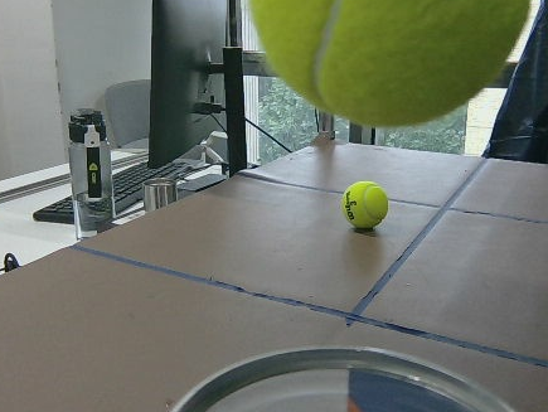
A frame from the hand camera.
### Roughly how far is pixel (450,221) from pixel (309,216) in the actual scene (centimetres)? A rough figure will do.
21 centimetres

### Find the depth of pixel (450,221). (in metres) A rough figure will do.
0.88 metres

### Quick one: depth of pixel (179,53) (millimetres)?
1078 millimetres

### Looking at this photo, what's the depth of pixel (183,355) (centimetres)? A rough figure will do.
53 centimetres

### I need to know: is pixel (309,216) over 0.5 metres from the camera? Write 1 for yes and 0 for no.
1

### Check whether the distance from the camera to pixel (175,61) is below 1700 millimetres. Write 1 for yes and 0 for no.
1

